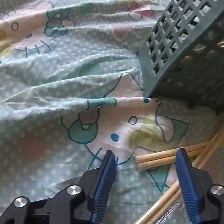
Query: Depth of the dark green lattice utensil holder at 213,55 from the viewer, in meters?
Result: Roughly 0.120 meters.
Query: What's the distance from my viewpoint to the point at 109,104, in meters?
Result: Roughly 0.141 meters.
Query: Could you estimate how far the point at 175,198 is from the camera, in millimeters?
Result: Roughly 123 millimeters.
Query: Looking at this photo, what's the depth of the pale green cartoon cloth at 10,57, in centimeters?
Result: Roughly 13.2 centimeters.
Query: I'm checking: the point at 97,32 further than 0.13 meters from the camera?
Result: Yes.
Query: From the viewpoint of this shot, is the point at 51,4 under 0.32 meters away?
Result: Yes.
